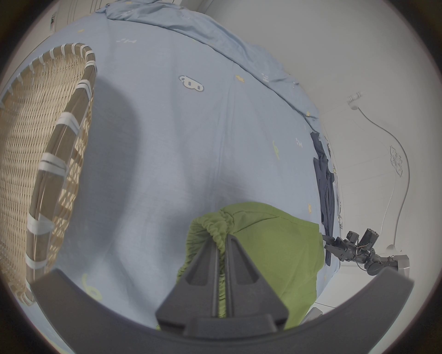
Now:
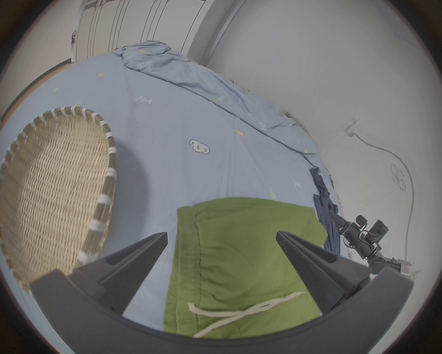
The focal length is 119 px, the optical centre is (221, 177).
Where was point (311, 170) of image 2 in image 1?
[312, 134]
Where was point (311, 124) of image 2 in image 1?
[314, 91]
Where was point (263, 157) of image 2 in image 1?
[265, 107]
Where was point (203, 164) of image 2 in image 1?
[196, 101]
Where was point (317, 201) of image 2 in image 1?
[316, 164]
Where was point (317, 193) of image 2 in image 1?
[317, 158]
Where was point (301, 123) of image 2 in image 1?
[303, 88]
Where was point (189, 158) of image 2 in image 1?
[178, 93]
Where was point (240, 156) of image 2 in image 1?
[240, 101]
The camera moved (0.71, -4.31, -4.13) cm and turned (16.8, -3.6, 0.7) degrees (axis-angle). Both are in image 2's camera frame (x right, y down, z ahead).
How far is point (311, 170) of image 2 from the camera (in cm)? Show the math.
Same point in image 1: (312, 134)
Lens distortion: too large to triangulate
Depth ≈ 61.7 cm
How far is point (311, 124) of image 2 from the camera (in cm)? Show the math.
Same point in image 1: (314, 91)
Lens distortion: too large to triangulate
Depth ≈ 130.7 cm
